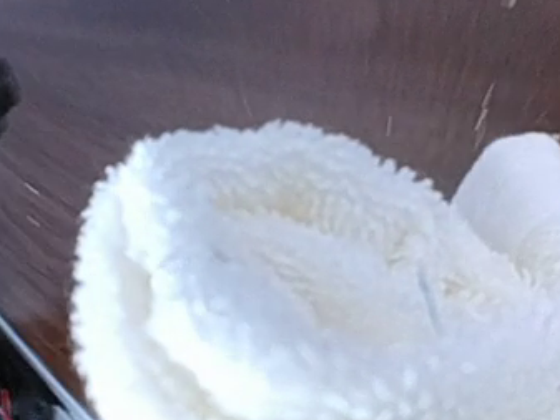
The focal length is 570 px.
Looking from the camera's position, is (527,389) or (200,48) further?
(200,48)

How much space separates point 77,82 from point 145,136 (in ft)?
0.293

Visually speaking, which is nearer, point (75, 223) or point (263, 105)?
point (263, 105)

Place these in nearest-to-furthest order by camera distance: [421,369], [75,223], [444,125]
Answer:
[421,369]
[444,125]
[75,223]

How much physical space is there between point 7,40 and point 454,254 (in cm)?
46.9

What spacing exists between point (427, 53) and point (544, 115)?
0.166 ft

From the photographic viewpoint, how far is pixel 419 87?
0.670 ft

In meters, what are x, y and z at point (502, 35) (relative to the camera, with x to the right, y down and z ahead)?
(0.078, -0.062, 0.183)

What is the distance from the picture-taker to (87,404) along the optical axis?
0.364 metres

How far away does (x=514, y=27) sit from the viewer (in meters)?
0.180

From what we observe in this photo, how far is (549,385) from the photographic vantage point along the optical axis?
0.194 ft

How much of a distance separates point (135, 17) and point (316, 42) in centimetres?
13.6

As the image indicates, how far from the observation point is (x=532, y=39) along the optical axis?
176 millimetres

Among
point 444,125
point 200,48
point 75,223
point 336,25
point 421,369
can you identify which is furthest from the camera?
point 75,223

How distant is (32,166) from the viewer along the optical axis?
0.398m

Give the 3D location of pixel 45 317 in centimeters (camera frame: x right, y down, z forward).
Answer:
(-17.6, 8.1, 39.3)

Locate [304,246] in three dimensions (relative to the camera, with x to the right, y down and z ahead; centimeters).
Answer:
(0.3, 0.4, 6.5)

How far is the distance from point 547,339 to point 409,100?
15.9 centimetres

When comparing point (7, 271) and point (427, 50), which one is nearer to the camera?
point (427, 50)

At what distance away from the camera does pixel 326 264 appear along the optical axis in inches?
2.52

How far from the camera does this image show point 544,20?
0.173m

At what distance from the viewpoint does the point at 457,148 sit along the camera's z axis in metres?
0.196

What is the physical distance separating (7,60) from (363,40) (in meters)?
0.345
